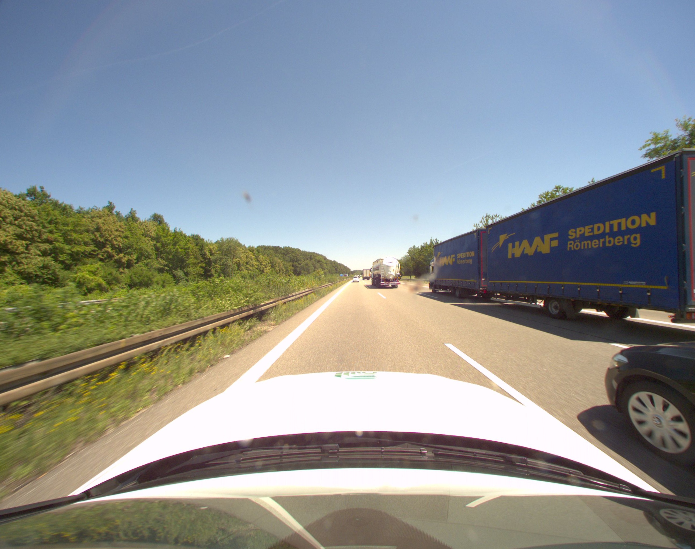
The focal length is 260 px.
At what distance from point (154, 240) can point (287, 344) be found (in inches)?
2408

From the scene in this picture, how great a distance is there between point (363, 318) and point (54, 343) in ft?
24.1

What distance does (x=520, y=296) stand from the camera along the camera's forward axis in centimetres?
1185

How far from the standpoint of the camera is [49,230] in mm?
30906

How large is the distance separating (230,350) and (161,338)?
1324 mm

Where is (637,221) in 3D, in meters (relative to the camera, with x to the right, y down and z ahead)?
(6.66, -1.18, 6.07)

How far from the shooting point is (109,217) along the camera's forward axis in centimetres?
4046

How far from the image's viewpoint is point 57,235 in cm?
3111

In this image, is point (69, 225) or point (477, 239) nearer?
point (477, 239)

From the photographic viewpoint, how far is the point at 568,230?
26.4ft

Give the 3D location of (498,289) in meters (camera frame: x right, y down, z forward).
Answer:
(6.82, 0.79, 12.19)

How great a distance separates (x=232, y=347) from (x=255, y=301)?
2.61 metres

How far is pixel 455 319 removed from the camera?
348 inches

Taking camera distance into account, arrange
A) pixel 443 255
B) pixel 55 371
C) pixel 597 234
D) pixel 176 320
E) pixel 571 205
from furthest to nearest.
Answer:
pixel 443 255
pixel 571 205
pixel 597 234
pixel 176 320
pixel 55 371

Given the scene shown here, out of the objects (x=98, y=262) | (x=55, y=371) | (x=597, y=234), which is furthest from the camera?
(x=98, y=262)

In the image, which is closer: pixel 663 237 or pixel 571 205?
pixel 663 237

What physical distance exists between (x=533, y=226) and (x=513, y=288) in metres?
2.64

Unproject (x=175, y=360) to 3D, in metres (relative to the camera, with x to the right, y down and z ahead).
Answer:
(-2.75, 1.35, 4.05)

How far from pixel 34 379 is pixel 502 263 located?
1393 cm

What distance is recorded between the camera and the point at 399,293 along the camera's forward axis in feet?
71.8

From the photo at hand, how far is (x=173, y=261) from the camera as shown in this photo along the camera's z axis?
49.8 m

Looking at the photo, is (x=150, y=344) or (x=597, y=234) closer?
(x=150, y=344)

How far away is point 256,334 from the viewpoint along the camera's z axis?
22.1 feet
